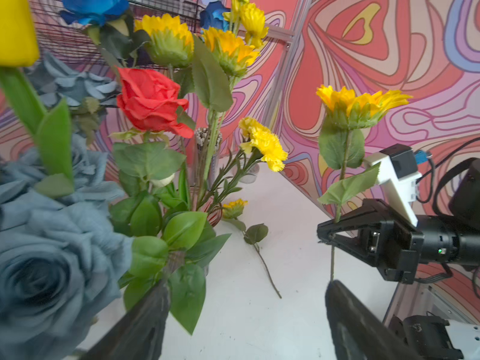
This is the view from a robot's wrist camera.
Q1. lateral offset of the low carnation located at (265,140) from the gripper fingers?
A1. Right by 2.6 centimetres.

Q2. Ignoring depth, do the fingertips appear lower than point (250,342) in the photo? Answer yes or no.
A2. No.

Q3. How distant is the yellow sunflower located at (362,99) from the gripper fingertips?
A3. 20.6 centimetres.

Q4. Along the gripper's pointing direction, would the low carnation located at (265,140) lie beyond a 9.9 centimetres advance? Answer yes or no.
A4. Yes.

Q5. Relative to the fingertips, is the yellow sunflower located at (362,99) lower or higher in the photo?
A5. Higher.

